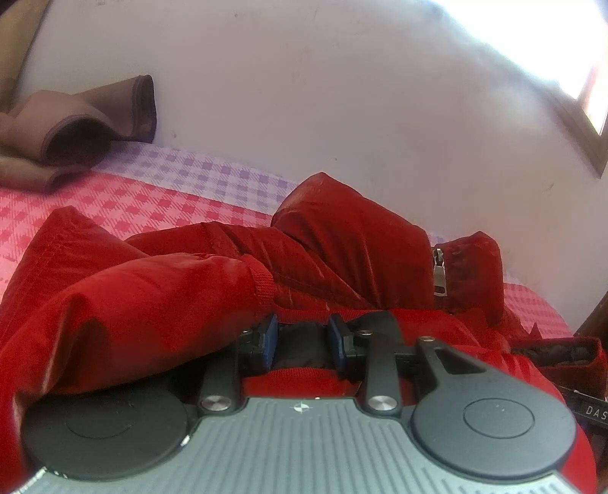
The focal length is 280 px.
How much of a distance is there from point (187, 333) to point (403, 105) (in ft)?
1.222

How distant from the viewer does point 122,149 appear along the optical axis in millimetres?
305

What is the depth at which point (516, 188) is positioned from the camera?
37.0 centimetres

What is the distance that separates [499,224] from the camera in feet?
1.328

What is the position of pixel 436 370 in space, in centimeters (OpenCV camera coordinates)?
(4.0, 3.4, 7.1)

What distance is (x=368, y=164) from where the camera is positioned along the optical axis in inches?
14.45

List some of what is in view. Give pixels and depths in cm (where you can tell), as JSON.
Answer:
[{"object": "red padded jacket", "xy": [159, 288]}, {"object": "pink checked sheet", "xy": [144, 201], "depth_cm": 24.3}, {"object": "folded brown blanket", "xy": [76, 125], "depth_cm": 20.8}, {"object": "ribbed cuff", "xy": [263, 284]}, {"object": "white wall", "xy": [304, 94], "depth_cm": 32.0}]

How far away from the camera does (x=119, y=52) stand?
0.870ft

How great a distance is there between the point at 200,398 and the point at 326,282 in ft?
0.460

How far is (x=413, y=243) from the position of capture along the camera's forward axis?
216 millimetres

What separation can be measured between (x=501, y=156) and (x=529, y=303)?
29.5cm

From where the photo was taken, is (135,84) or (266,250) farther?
(135,84)

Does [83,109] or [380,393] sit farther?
[83,109]

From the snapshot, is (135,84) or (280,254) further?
(135,84)

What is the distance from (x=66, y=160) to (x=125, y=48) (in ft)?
0.654

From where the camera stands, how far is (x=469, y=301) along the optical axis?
229mm

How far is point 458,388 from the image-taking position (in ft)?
0.198

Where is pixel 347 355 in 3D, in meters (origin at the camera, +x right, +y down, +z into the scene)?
(0.016, 0.034, 0.091)
